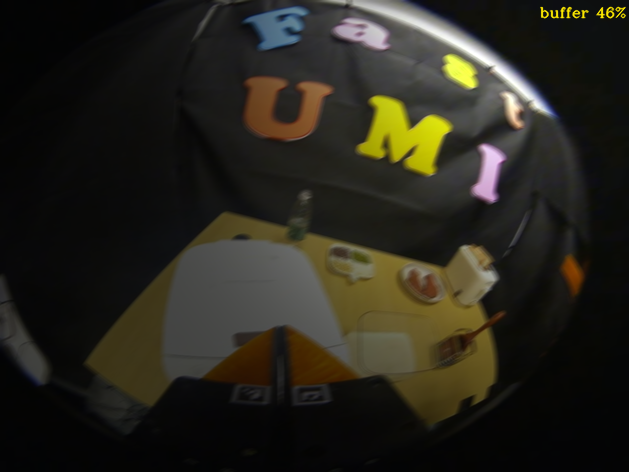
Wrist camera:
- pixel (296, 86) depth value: 54 centimeters
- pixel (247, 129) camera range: 61 centimeters
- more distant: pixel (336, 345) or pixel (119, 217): Pixel (119, 217)
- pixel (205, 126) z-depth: 58 centimeters
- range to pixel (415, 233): 80 centimeters
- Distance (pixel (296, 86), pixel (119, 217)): 79 centimeters
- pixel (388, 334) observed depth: 40 centimeters
